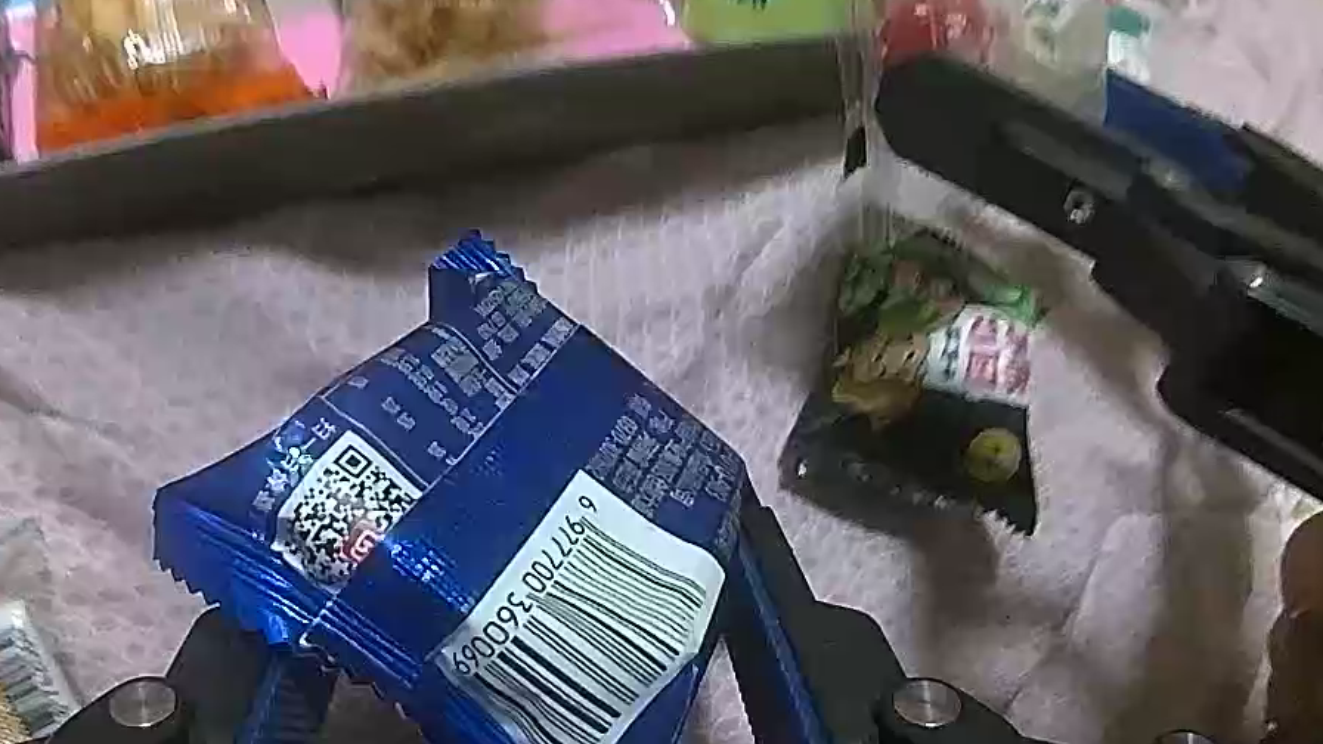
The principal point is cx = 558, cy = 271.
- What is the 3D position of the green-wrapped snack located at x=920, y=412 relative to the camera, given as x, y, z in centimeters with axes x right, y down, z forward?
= [7.0, 2.2, 15.9]
